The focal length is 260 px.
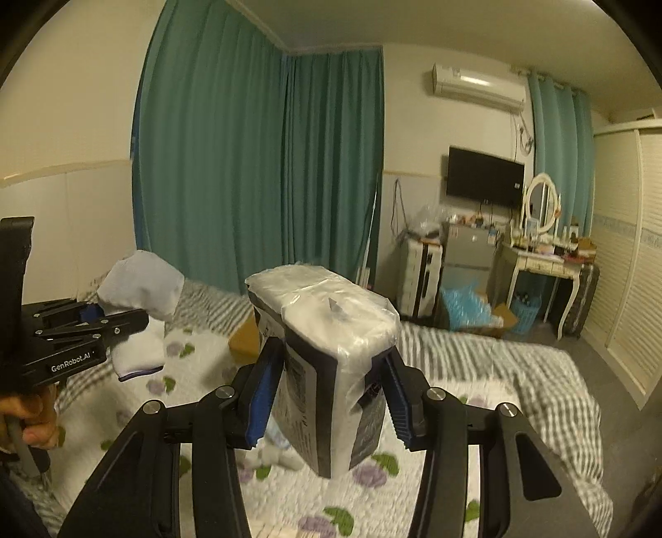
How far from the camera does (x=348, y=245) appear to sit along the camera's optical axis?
2374 mm

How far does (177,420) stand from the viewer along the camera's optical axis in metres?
0.06

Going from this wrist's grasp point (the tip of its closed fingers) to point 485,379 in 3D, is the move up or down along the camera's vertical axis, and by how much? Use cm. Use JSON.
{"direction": "down", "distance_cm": 16.6}

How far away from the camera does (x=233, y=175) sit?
157.7 cm

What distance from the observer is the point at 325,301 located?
11.1 cm

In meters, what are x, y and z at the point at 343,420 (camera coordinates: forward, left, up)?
(0.101, -0.006, -0.064)

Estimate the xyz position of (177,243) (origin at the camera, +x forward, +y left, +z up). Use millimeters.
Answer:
(1204, 834, 186)

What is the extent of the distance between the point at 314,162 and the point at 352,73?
3.280 feet

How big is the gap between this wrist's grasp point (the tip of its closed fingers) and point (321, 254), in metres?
2.34

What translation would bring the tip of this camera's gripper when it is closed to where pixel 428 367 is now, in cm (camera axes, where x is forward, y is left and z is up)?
(34.2, -20.0, -14.8)

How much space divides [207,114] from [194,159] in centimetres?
30.7

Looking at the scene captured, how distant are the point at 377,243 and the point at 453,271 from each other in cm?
75.4

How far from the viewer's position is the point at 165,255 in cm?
112.4

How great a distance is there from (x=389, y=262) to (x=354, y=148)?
108.6cm

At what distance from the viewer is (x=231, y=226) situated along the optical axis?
1.66 metres

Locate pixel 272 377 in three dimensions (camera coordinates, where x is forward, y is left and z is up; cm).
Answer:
(9.7, 2.4, -4.1)

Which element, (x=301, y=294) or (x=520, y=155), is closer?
(x=301, y=294)

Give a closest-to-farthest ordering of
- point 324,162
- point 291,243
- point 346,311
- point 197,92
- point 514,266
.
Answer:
point 346,311 → point 197,92 → point 514,266 → point 324,162 → point 291,243

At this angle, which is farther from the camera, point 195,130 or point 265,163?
point 265,163

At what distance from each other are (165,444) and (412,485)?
330 millimetres

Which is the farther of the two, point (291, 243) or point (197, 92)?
point (291, 243)

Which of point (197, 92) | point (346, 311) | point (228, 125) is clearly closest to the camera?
point (346, 311)

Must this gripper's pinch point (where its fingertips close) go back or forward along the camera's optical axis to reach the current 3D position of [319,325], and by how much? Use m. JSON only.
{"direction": "back", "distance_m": 0.031}

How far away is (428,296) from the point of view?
5.997 feet

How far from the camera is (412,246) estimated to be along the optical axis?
68.67 inches

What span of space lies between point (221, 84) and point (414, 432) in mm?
1852

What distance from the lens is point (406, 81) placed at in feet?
5.58
